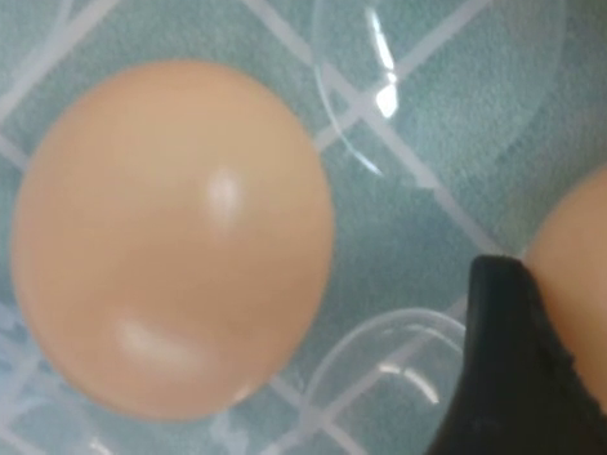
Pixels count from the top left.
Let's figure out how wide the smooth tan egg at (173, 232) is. 4.2 cm
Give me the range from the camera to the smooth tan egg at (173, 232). 9.7 cm
